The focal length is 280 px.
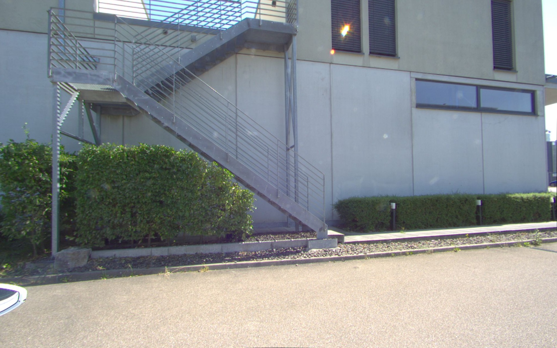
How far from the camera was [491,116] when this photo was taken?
1017cm

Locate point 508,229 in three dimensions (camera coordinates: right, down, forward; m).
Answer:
(6.24, 1.30, 7.72)

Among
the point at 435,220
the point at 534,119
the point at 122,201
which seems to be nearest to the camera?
the point at 122,201

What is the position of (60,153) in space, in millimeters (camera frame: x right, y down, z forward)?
(-3918, -439, 5100)

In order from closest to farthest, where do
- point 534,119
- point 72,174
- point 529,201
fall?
point 72,174 → point 529,201 → point 534,119

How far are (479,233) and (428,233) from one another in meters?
1.19

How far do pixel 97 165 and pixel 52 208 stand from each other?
1178 millimetres

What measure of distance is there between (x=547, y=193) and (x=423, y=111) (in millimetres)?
5411

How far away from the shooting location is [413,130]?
9.36 m

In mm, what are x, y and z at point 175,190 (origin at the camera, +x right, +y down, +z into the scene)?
(-1963, 214, 5417)

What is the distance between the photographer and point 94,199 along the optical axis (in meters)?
5.03

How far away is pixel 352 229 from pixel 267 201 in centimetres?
259

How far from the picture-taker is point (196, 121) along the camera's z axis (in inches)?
265

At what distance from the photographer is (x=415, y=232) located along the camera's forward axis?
294 inches

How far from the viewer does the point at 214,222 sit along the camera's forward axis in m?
5.57

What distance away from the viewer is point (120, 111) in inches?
285

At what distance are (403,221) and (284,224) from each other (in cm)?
326

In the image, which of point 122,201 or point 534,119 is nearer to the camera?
point 122,201

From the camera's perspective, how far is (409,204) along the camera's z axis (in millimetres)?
7801

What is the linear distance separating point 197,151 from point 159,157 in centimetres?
131

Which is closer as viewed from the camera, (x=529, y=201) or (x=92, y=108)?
(x=92, y=108)

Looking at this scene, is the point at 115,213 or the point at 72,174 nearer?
the point at 115,213

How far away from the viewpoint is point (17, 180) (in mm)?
4907
